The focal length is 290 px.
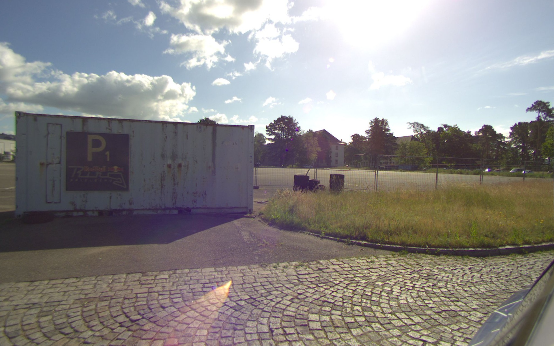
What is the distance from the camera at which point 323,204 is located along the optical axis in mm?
8237

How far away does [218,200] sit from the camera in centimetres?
854

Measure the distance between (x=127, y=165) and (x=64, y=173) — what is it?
151 centimetres

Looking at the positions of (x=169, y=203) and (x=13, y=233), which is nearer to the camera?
(x=13, y=233)

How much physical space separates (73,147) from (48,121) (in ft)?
2.78

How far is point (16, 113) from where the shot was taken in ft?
23.0

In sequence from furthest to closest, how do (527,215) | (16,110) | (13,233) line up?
1. (527,215)
2. (16,110)
3. (13,233)

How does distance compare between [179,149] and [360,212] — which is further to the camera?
[179,149]

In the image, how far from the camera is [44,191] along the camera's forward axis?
731 cm

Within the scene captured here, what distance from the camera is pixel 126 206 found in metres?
7.88

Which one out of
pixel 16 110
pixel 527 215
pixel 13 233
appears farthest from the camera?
pixel 527 215

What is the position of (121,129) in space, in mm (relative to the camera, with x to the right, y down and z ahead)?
(-4103, -1041, 7730)

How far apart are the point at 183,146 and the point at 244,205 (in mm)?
2431

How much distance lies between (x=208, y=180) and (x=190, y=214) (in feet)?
3.47

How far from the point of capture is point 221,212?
8.22 metres

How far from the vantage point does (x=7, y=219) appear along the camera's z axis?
6760 millimetres

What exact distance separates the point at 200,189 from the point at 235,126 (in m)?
2.06

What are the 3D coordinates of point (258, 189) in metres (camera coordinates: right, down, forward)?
(-0.79, 1.02, 15.81)

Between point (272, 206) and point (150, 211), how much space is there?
3.52 meters

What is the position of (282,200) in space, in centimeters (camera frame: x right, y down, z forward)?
(27, 92, 903)

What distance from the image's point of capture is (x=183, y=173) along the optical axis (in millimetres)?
8229

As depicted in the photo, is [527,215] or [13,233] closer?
[13,233]

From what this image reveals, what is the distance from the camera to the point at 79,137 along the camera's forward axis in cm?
746
